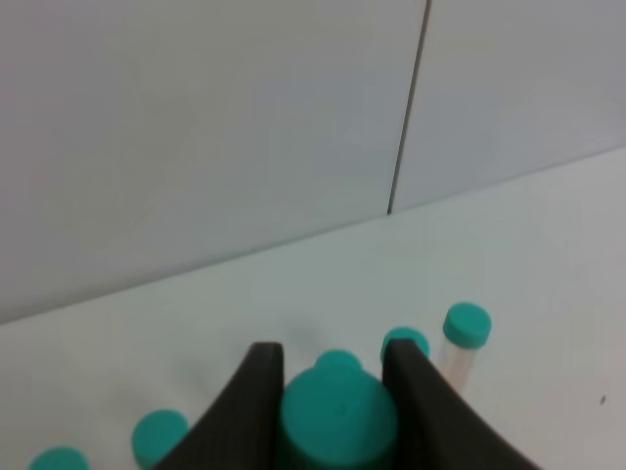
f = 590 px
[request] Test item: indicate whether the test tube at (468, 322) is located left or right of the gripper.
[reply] Measured against the claw, the test tube at (468, 322) lies right.
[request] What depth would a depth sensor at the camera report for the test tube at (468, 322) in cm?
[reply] The distance from the camera to the test tube at (468, 322) comes out to 24.6cm.
